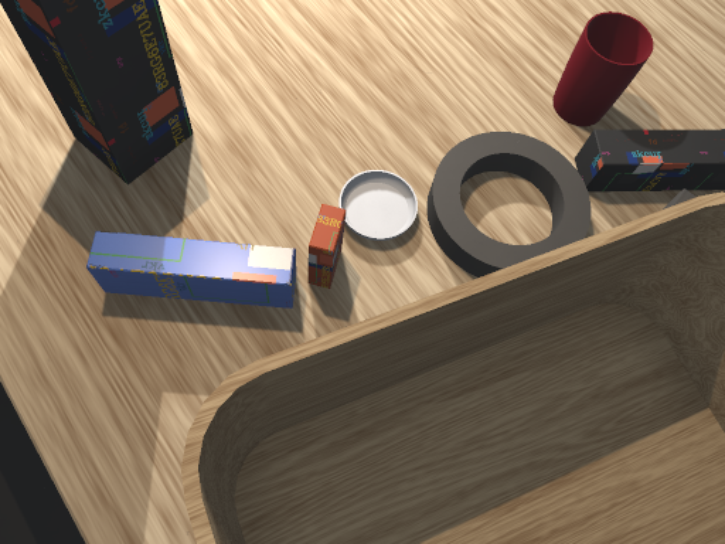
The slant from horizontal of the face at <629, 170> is 88°.
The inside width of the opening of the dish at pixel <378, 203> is 0.054m.
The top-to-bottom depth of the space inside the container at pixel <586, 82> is 0.070m.
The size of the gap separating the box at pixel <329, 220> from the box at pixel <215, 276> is 0.009m.
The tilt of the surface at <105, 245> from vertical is 90°.
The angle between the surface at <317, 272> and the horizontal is 90°.
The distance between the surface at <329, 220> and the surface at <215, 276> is 0.078m.
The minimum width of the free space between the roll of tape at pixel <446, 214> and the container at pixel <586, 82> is 0.048m.
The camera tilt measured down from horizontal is 65°.
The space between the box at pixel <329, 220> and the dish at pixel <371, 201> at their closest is 0.013m.
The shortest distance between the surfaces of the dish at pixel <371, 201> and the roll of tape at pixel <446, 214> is 0.009m.
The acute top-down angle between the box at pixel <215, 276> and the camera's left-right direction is 3°.
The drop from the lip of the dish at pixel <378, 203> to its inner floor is 0.009m.
